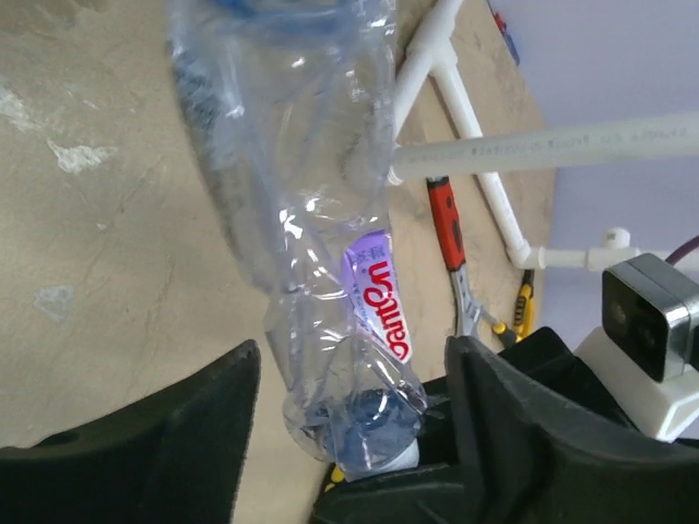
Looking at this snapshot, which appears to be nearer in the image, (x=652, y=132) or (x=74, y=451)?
(x=74, y=451)

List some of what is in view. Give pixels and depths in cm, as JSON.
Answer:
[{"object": "bottle", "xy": [331, 251], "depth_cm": 15.1}]

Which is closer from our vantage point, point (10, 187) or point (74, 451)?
point (74, 451)

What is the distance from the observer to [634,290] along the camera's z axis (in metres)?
0.19

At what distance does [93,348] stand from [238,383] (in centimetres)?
15.9

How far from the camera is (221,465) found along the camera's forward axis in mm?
108

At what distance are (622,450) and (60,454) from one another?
0.08 metres

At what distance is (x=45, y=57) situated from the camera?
0.23m

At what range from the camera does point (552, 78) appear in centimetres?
77.4

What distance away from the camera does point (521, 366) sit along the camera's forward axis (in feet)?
0.71

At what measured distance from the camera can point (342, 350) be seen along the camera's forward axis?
0.16 m

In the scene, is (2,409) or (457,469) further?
(2,409)

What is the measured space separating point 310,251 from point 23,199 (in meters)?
0.16

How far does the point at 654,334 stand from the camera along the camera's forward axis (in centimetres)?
18.3

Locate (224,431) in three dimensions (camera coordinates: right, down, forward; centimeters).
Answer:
(-2.9, 3.9, 11.0)

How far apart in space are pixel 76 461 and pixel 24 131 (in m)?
0.21

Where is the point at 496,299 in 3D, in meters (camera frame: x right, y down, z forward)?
(0.215, 0.055, 0.673)

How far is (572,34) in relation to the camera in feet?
2.23
